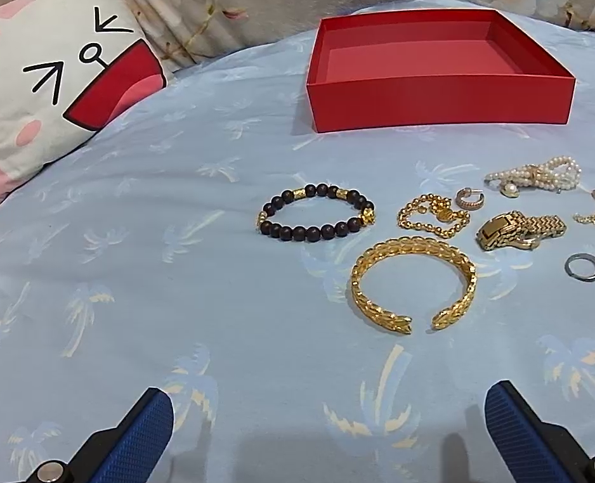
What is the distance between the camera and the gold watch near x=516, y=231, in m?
It's 0.181 m away.
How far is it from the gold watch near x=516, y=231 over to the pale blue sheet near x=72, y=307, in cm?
roughly 26.7 cm
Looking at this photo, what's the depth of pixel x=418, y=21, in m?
I'd say 0.452 m.
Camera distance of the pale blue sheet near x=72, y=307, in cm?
It's 21.9 cm away.
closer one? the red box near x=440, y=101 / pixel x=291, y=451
That's pixel x=291, y=451.
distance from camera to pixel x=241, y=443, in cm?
The depth is 13.4 cm.
